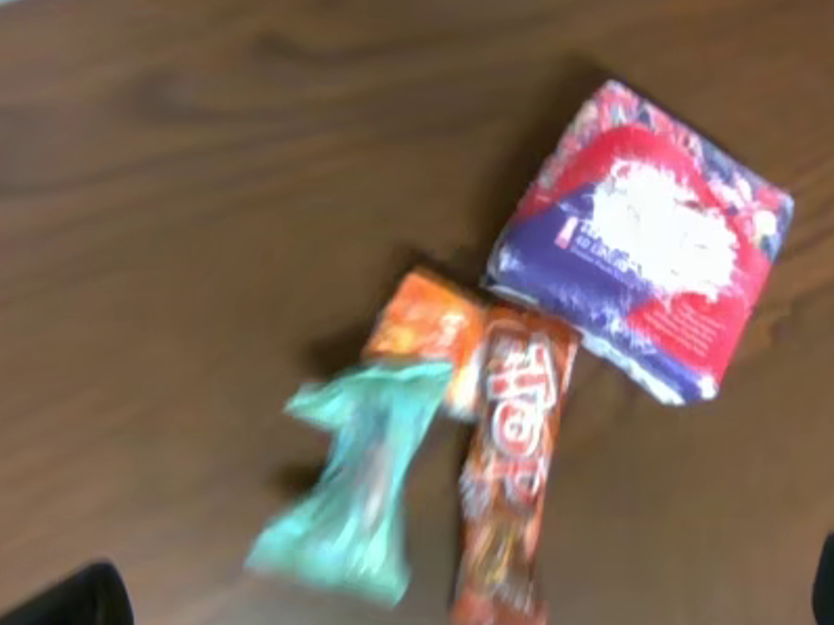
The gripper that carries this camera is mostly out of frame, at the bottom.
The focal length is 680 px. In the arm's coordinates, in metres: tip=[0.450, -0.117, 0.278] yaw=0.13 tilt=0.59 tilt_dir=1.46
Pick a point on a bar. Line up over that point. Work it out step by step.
Bar: at (504, 483)
Spot straight below the gripper: (379, 494)
Offset right in the picture ≈ 0.065 m
Offset up in the picture ≈ 0.006 m
Picture right, in the arm's axes = (cos(yaw), sin(yaw)) = (cos(0.13), sin(0.13)) = (0.992, 0.130)
Picture up, in the arm's axes = (-sin(yaw), cos(yaw)) = (-0.130, 0.992)
Move = offset right * picture right + offset up * picture up = 0.065 * (0.992, 0.130) + 0.006 * (-0.130, 0.992) = (0.064, 0.014) m
Goal = tip + move = (0.450, -0.117) + (0.064, 0.014) = (0.514, -0.103) m
Distance to move = sqrt(0.064^2 + 0.014^2) = 0.066 m
Lined up already (within 0.02 m)? 0.066 >= 0.02, so no
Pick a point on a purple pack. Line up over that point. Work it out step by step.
Purple pack: at (640, 245)
Spot straight below the gripper: (379, 494)
Offset right in the picture ≈ 0.128 m
Offset up in the picture ≈ 0.125 m
Picture right, in the arm's axes = (cos(yaw), sin(yaw)) = (cos(0.13), sin(0.13)) = (0.992, 0.130)
Picture up, in the arm's axes = (-sin(yaw), cos(yaw)) = (-0.130, 0.992)
Move = offset right * picture right + offset up * picture up = 0.128 * (0.992, 0.130) + 0.125 * (-0.130, 0.992) = (0.111, 0.141) m
Goal = tip + move = (0.450, -0.117) + (0.111, 0.141) = (0.561, 0.024) m
Distance to move = sqrt(0.111^2 + 0.141^2) = 0.179 m
Lined up already (within 0.02 m)? 0.179 >= 0.02, so no
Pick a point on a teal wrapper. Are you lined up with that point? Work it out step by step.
Teal wrapper: at (348, 494)
Spot straight below the gripper: (379, 494)
Offset right in the picture ≈ -0.015 m
Offset up in the picture ≈ 0.001 m
Picture right, in the arm's axes = (cos(yaw), sin(yaw)) = (cos(0.13), sin(0.13)) = (0.992, 0.130)
Picture up, in the arm's axes = (-sin(yaw), cos(yaw)) = (-0.130, 0.992)
Move = offset right * picture right + offset up * picture up = -0.015 * (0.992, 0.130) + 0.001 * (-0.130, 0.992) = (-0.015, -0.001) m
Goal = tip + move = (0.450, -0.117) + (-0.015, -0.001) = (0.435, -0.118) m
Distance to move = sqrt((-0.015)^2 + (-0.001)^2) = 0.015 m
Lined up (within 0.02 m)? 0.015 < 0.02, so yes
